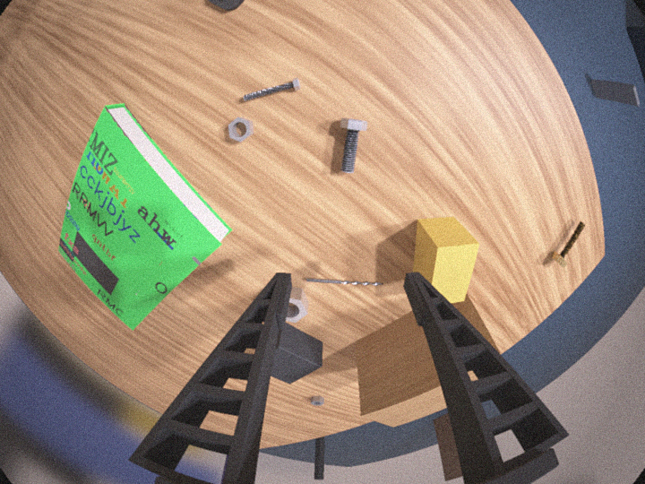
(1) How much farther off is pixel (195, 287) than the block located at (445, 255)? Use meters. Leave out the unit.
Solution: 0.066
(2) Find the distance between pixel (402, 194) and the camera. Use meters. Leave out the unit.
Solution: 0.146
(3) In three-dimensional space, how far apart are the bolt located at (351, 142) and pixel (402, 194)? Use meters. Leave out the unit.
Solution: 0.048
